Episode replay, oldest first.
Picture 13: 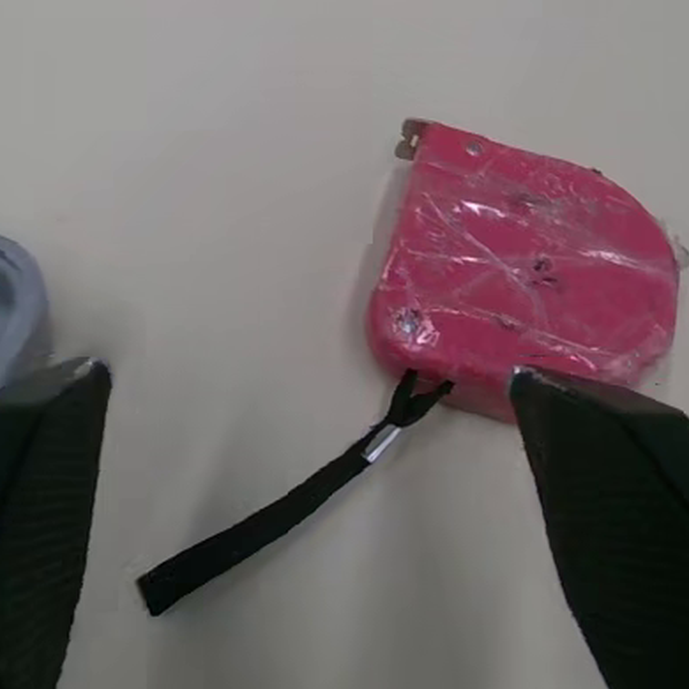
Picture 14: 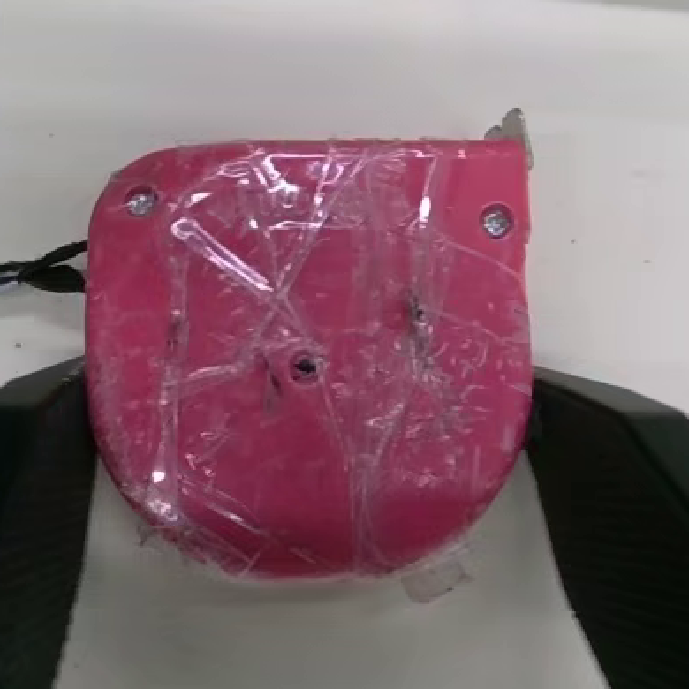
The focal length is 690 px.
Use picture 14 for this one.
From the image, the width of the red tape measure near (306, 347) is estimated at 55 mm.
